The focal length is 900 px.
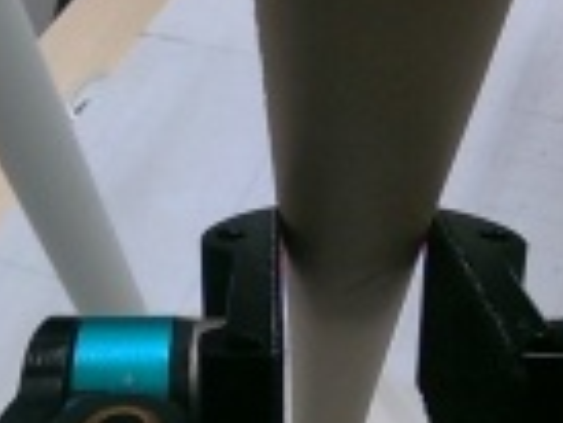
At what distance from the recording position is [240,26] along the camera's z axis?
61.4cm

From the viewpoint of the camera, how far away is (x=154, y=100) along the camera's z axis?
1.881ft

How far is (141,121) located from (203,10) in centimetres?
11.4

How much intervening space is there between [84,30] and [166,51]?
0.08 meters

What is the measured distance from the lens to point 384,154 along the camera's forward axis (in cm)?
8.6

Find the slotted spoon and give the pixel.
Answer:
(384,39)

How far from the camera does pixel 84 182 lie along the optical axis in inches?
8.44

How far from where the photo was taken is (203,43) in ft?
1.99

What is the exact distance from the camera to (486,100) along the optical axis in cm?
54.7

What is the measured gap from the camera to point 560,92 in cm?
54.7

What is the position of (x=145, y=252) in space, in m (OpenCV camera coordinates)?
(-0.075, 0.023, 0.492)

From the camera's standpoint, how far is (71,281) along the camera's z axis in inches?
9.29

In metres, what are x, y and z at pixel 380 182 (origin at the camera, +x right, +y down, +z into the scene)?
(0.010, -0.003, 0.090)

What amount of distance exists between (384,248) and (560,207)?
0.41 meters
